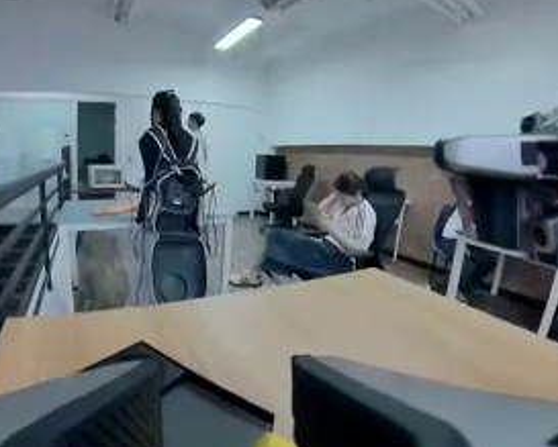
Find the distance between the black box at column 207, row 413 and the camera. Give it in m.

0.37 metres

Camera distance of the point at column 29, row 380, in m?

0.40 metres

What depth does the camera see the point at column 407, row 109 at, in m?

3.63 metres

